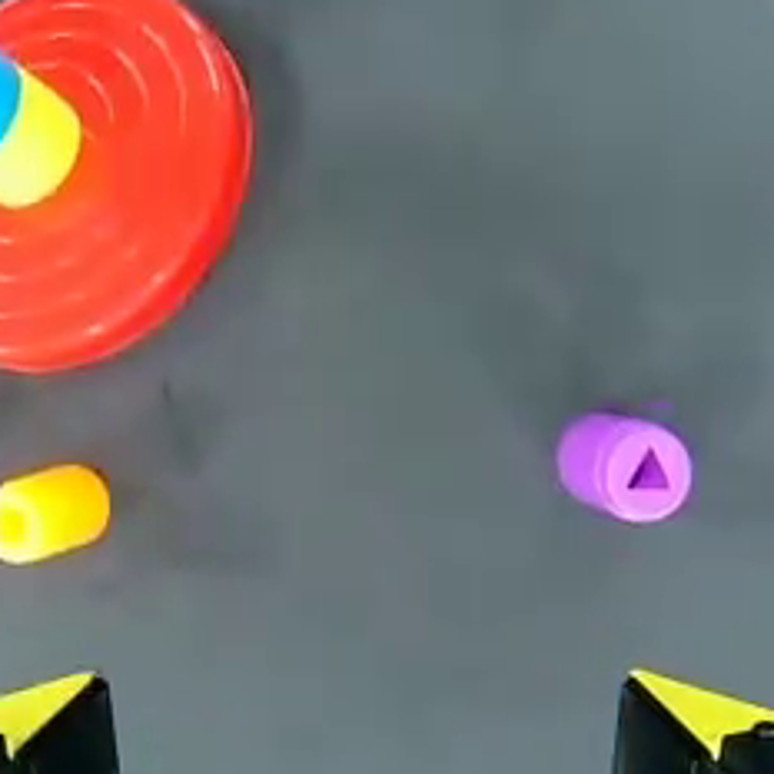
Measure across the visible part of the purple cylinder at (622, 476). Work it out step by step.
Physical span ≈ 3.1 cm
Edges: (615, 515), (634, 421)
Span in the image = √((634 − 615)² + (515 − 421)²) = 96 px
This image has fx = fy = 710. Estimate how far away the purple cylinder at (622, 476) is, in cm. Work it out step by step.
Depth = focal length × physical span ÷ span in the image = 710 × 3.1 ÷ 96 = 22.9 cm
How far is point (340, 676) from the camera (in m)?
0.270
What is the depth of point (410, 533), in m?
0.266
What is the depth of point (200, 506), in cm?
26.7
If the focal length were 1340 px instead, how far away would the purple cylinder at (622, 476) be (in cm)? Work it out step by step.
Depth = focal length × physical span ÷ span in the image = 1340 × 3.1 ÷ 96 = 43.3 cm
